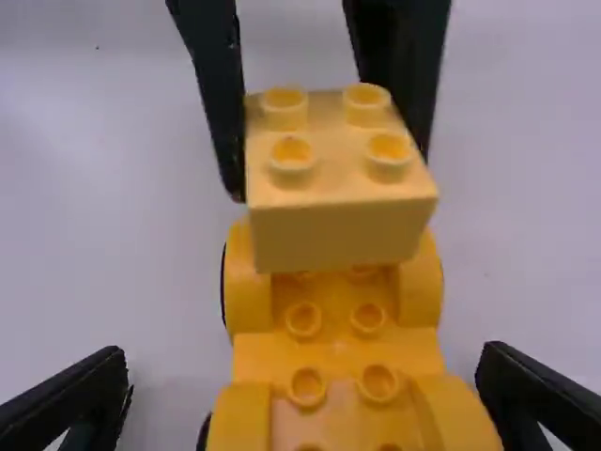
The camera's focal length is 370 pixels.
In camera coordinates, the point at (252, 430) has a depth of 6.6 cm.
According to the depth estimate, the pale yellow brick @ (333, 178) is 6.4 cm from the camera.
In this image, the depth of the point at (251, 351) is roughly 8.3 cm.
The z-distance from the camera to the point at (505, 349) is 8.4 cm.
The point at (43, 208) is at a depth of 14.8 cm.
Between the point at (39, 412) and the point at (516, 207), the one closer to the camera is the point at (39, 412).
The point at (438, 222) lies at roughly 14.5 cm from the camera.
